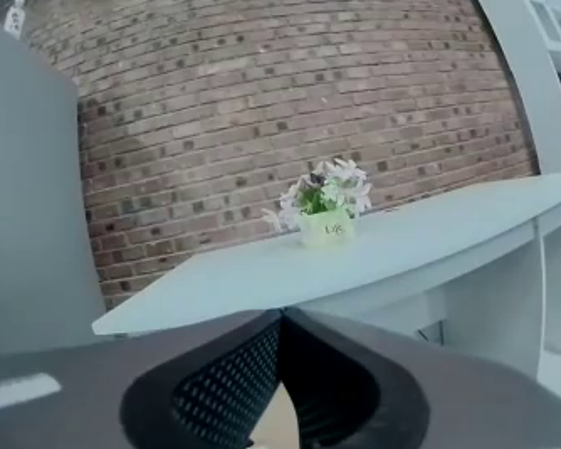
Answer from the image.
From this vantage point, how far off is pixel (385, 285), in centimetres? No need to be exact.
About 34 cm from the camera.
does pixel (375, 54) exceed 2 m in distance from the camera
no
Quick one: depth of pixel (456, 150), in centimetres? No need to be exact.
96 cm.
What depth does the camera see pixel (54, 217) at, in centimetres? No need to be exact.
It's about 63 cm away.
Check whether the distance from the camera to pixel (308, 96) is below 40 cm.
no
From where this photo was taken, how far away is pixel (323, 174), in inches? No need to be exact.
Close to 21 in.
